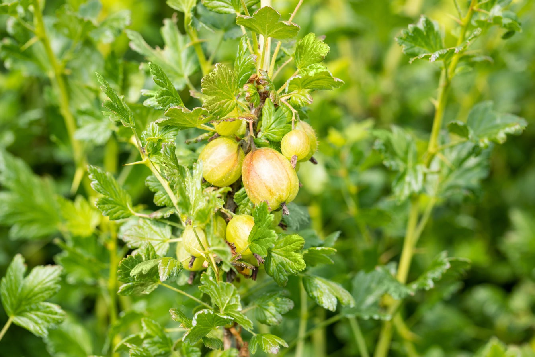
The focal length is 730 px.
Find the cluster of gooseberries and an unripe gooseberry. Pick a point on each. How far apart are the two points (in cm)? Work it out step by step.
Cluster of gooseberries: pixel (255, 179), depth ≈ 22.3 cm
Unripe gooseberry: pixel (269, 178), depth ≈ 22.1 cm
Gap across the image ≈ 0.4 cm
Depth gap = 22.3 − 22.1 = 0.2 cm
Distance = √(gap across the image² + depth gap²) = √(0.4² + 0.2²) = 0.4 cm
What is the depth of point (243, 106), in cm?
23.1
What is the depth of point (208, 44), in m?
0.294
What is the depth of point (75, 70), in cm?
32.9
